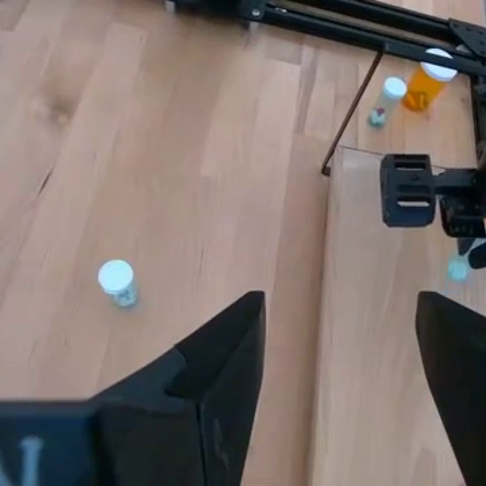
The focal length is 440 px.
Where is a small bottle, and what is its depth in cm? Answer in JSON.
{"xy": [394, 89], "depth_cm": 49.6}
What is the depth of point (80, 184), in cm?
43.6
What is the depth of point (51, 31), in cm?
50.2
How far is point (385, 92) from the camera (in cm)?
50.1
